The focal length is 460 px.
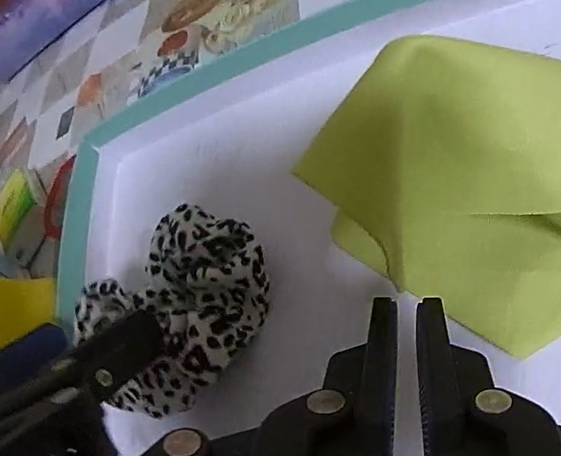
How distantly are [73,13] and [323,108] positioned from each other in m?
0.357

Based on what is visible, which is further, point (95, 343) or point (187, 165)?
point (187, 165)

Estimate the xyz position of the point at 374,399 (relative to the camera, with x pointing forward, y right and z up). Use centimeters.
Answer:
(8.3, 1.6, -3.3)

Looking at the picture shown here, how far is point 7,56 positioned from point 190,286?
457 millimetres

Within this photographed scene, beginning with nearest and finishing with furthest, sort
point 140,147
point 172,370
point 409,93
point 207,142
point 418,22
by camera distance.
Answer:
1. point 409,93
2. point 172,370
3. point 418,22
4. point 207,142
5. point 140,147

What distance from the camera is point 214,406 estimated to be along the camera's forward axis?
0.183 metres

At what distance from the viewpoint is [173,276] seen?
0.180 meters

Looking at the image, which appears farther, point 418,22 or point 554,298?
point 418,22

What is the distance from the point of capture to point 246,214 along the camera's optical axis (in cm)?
20.6

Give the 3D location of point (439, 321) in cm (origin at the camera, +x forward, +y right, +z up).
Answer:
(10.2, 3.6, -2.2)

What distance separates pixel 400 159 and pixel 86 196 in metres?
0.204

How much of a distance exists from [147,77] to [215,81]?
0.099m

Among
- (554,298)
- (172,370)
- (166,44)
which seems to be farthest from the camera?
(166,44)

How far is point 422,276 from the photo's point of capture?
0.149 meters

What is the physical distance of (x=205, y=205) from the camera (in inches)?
8.67

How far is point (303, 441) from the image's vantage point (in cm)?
7.2

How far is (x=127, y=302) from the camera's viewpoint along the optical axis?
17.5cm

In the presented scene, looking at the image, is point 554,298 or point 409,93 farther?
point 554,298

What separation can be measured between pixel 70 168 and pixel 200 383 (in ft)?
0.592

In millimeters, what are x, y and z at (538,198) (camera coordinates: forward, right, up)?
(105, 65, 7)

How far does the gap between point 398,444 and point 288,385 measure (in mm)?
48

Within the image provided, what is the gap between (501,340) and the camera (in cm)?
13.0

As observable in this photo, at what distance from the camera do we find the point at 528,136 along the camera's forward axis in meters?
0.096
